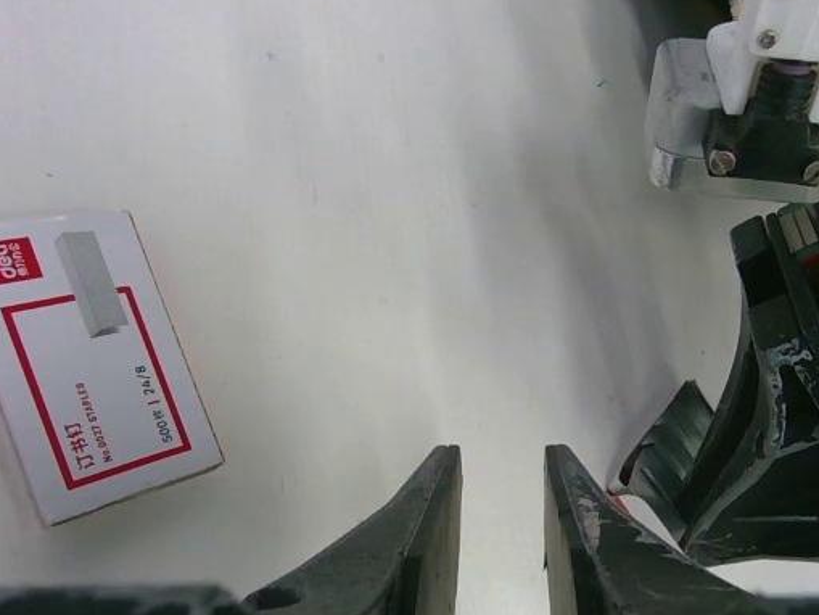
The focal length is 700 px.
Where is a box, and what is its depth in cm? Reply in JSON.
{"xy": [100, 403], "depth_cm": 15.6}
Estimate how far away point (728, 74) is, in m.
0.14
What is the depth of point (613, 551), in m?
0.09
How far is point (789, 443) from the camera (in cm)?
18.7
